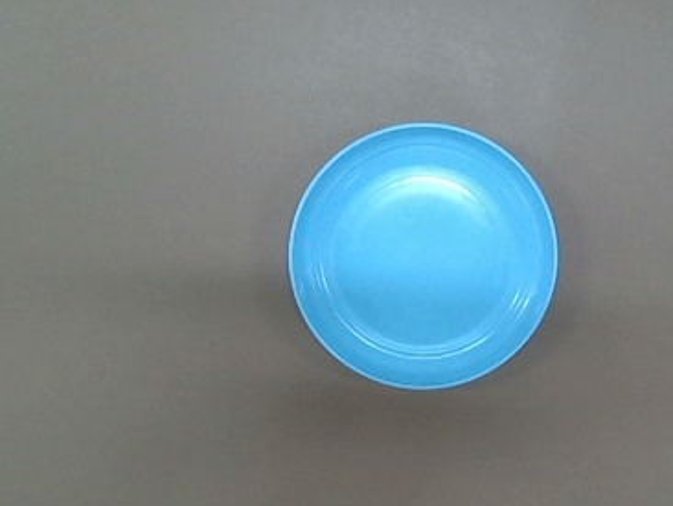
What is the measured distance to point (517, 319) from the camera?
523 mm

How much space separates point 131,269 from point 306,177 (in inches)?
6.02

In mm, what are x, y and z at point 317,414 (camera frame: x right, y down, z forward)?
(-14, 128, 567)

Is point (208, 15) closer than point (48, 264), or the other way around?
point (208, 15)

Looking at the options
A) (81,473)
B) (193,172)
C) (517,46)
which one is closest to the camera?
(517,46)

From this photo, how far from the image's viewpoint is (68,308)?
0.577m

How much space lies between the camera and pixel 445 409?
556 millimetres

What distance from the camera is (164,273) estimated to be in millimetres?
566

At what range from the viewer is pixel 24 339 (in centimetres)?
58.4

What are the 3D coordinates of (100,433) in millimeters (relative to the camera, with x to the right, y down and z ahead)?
(-187, 144, 587)

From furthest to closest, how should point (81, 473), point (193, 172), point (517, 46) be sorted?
point (81, 473) > point (193, 172) > point (517, 46)

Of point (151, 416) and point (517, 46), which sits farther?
point (151, 416)

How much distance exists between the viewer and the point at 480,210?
0.527 metres

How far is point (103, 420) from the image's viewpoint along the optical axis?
58.6 cm

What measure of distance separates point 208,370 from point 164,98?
210mm

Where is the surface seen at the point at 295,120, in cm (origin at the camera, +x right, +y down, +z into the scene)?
(-3.0, -9.8, 54.1)

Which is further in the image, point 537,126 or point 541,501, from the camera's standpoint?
point 541,501

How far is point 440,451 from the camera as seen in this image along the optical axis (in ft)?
1.839

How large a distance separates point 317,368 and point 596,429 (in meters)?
0.228

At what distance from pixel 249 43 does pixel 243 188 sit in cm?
10.7

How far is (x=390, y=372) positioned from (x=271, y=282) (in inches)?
4.53

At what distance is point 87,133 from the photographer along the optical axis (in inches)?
21.98

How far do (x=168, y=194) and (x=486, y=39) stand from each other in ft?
0.868
